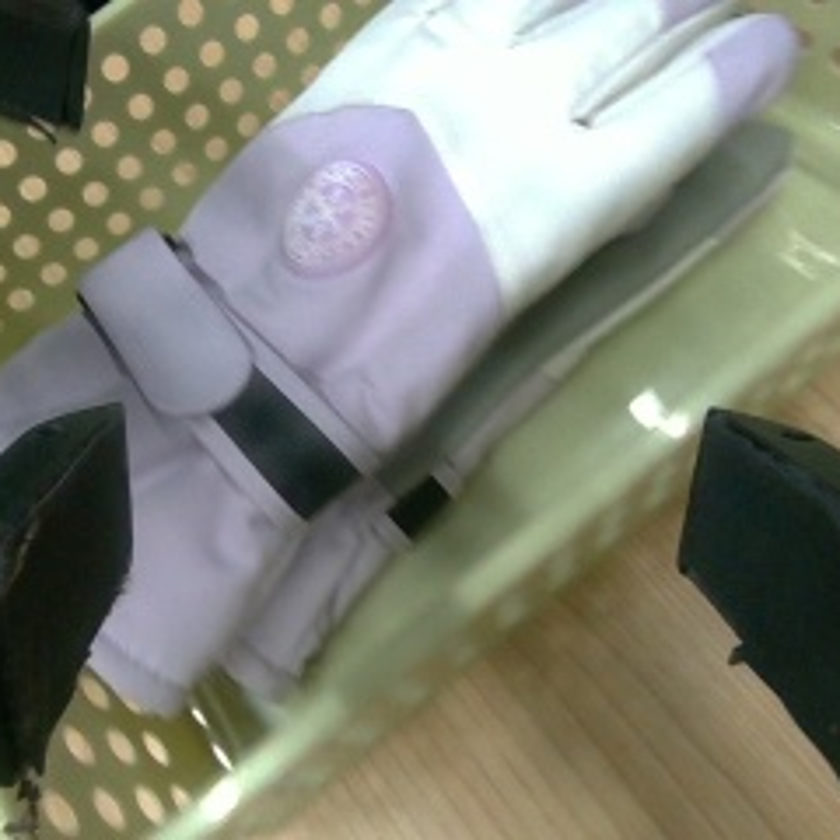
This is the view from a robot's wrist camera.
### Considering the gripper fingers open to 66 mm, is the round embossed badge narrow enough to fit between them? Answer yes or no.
yes

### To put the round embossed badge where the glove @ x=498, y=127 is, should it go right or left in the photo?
right

